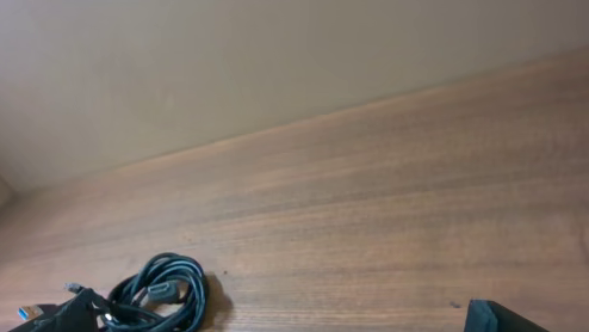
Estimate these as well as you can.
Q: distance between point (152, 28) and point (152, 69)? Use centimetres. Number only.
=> 7.4
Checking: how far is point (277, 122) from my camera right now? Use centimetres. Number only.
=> 66.9
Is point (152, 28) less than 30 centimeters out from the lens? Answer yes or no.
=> No
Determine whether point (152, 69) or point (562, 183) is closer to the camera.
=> point (562, 183)
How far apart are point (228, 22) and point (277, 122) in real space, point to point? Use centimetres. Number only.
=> 17.9
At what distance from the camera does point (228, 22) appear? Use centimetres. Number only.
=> 58.5
